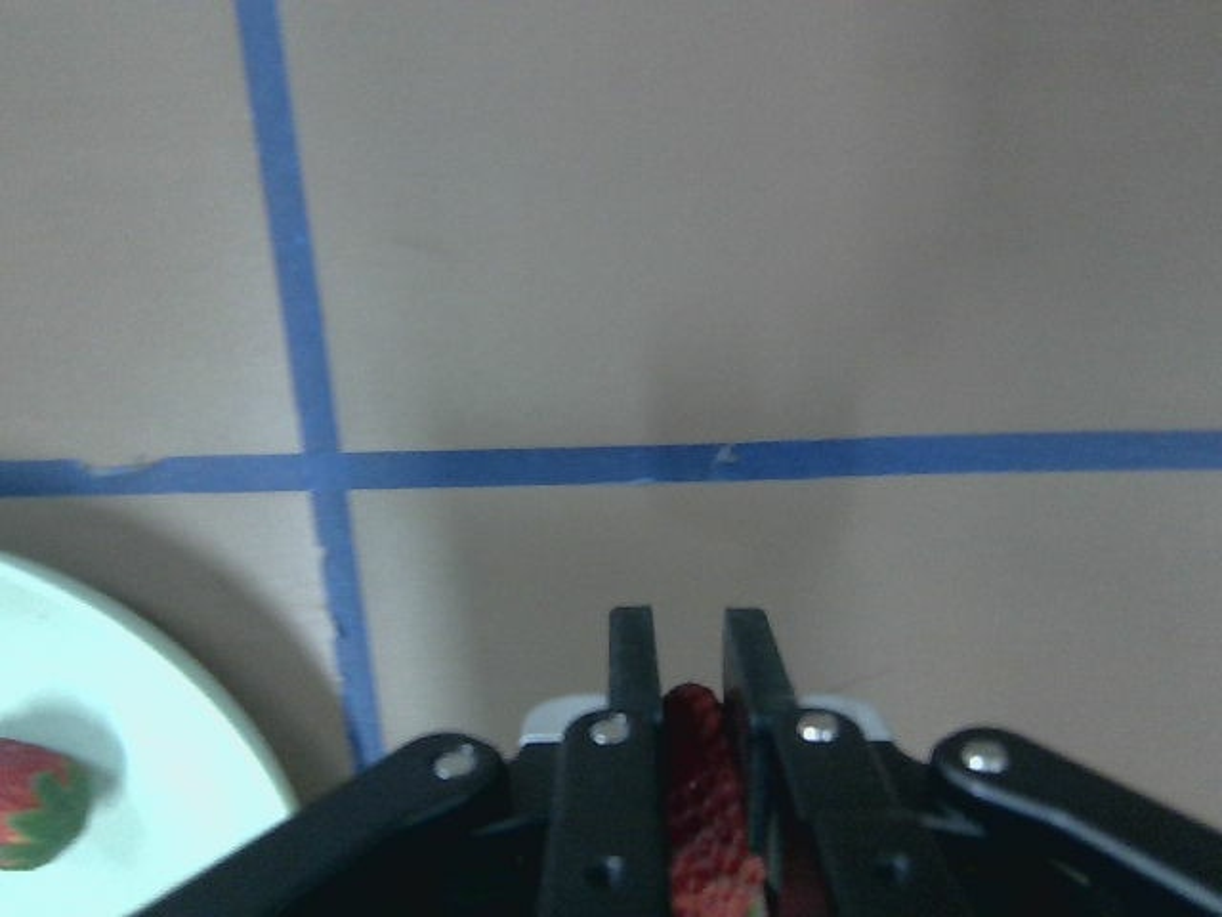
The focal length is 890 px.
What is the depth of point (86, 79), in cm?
20.3
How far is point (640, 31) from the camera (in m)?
0.195
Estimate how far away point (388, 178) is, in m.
0.205
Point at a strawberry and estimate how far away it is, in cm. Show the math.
Position in the image: (44, 788)
Opposite edges: (44, 749), (44, 862)
Size in pixels = 862 - 749 = 113 px
Actual size: about 2.8 cm
Distance = focal length * actual size / size in pixels = 890 * 2.8 / 113 = 22.1 cm
